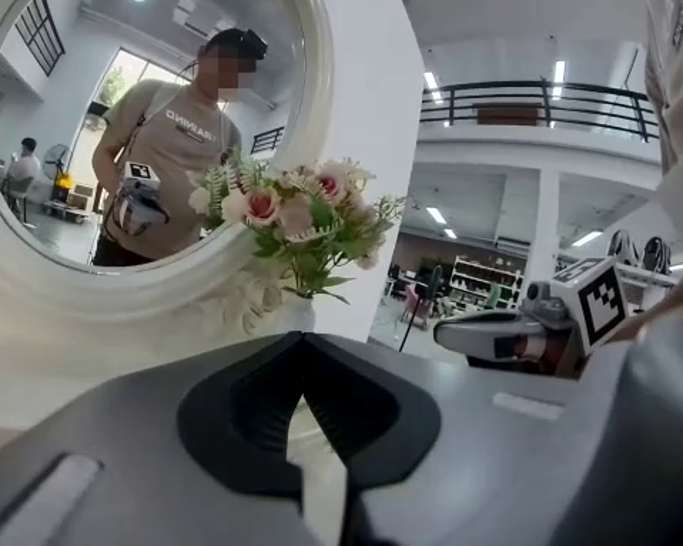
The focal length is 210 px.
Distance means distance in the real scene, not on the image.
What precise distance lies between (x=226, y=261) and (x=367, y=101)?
0.491 meters

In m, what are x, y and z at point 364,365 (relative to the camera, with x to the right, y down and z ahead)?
(0.009, 0.033, 0.077)

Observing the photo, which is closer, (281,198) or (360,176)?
(281,198)

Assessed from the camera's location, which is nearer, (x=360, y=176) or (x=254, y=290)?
(x=360, y=176)

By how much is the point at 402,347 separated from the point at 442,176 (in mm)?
2456

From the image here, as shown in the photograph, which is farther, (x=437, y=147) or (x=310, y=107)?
(x=437, y=147)

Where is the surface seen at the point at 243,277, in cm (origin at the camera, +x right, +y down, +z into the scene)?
(-14.4, 1.0, 29.8)

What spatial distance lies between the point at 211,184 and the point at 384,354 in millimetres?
314

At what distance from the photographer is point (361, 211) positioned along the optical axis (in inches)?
10.36

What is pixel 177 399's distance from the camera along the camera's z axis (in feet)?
0.142

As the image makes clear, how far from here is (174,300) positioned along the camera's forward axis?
0.220m

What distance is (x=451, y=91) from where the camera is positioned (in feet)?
7.376

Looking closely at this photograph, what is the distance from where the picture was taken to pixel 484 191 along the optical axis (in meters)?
2.945

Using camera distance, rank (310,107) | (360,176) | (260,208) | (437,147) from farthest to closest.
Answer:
(437,147), (310,107), (360,176), (260,208)

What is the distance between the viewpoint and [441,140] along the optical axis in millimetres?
2283

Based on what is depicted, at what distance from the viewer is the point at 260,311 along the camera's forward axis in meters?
0.315

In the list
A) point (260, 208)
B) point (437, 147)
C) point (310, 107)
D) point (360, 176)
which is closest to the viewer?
point (260, 208)

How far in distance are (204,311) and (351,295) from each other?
438 millimetres

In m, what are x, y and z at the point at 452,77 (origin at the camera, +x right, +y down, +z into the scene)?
(2.472, -3.730, 3.134)

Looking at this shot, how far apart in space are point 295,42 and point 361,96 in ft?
0.670

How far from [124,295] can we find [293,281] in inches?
8.46

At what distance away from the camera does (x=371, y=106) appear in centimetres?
45.0

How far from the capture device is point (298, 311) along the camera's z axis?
0.302 m
